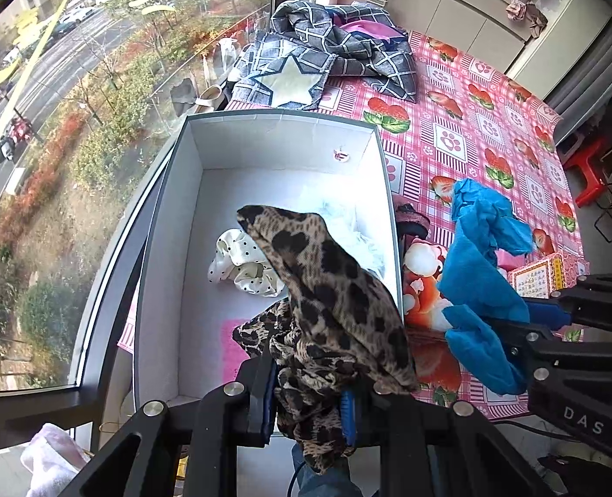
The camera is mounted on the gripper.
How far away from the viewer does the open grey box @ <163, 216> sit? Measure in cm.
Around 21.1 cm.
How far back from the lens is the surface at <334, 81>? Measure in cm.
Around 41.9 cm.
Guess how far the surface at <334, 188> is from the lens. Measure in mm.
Around 335 mm.
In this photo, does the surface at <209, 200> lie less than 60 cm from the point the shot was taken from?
Yes.
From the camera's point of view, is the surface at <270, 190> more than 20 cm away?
Yes.
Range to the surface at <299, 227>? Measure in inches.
Around 3.2 in.
